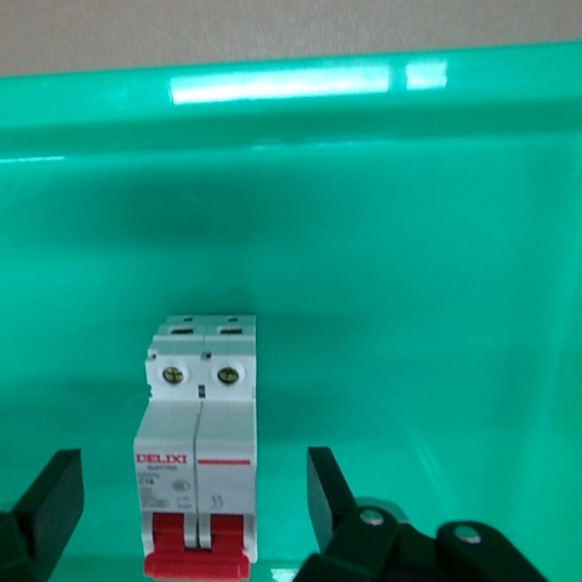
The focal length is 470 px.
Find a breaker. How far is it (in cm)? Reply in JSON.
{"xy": [198, 467], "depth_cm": 13.7}
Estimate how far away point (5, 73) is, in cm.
16.7
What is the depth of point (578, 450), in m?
0.186
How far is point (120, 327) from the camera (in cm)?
19.5
